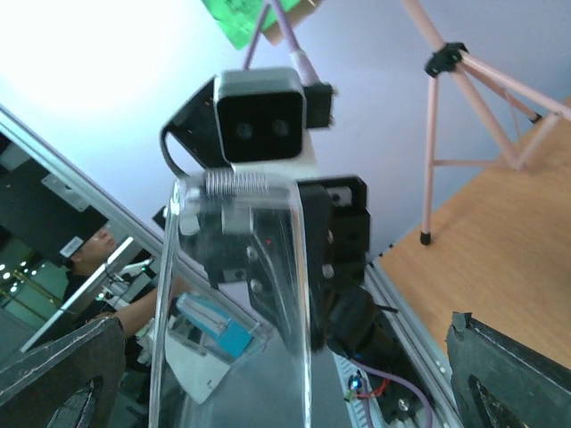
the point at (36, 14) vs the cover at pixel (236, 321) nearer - the point at (36, 14)
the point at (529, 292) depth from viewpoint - 17.7 inches
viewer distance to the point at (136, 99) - 27.4 inches
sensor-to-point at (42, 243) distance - 30.9 inches
